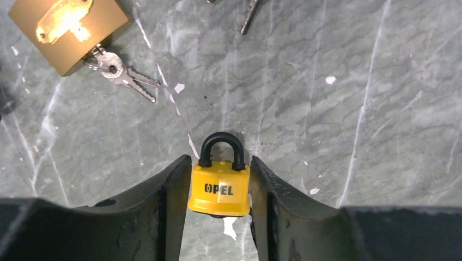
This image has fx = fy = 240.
(1) If the camera image were flipped horizontally, on which side of the brass padlock @ 65,25 would the black shackle appear, left or right? Return JSON.
Solution: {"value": "left"}
(2) If the brass padlock @ 65,25 and the black shackle swapped places, which way would the brass padlock @ 65,25 have to move across the image, left or right? Return JSON.
Solution: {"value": "right"}
(3) Suppose the wrist-camera picture is spun 180 degrees. Of the black shackle or the yellow padlock @ 220,198, which ends up closer to the image's bottom? Return JSON.
Solution: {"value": "the black shackle"}
